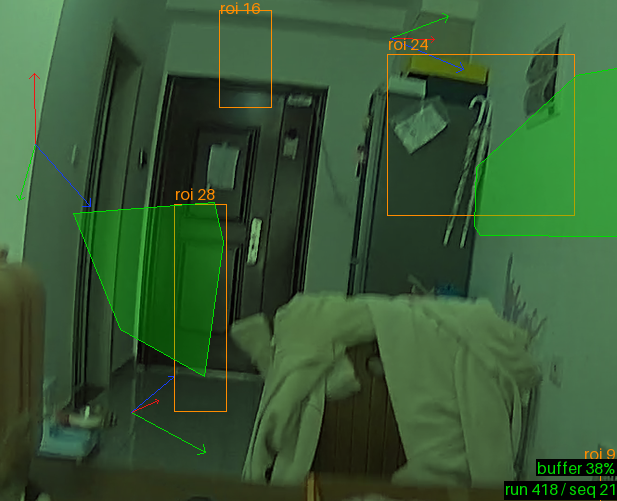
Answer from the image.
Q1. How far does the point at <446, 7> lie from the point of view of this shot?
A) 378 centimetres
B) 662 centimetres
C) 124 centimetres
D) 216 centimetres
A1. A) 378 centimetres

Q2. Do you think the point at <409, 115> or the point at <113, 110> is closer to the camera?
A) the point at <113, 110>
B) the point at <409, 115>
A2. B) the point at <409, 115>

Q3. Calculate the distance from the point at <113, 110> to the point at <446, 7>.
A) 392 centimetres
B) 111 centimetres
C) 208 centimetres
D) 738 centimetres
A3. C) 208 centimetres

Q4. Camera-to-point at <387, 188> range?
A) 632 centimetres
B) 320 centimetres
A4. B) 320 centimetres

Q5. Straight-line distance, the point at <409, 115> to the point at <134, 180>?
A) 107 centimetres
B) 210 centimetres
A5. B) 210 centimetres

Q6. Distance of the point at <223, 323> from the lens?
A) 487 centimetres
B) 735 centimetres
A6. A) 487 centimetres

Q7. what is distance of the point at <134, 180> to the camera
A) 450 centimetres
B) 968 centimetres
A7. A) 450 centimetres

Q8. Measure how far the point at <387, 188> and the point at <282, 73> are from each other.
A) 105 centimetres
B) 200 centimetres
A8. B) 200 centimetres

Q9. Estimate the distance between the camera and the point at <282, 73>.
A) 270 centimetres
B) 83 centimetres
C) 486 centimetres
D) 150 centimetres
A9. C) 486 centimetres

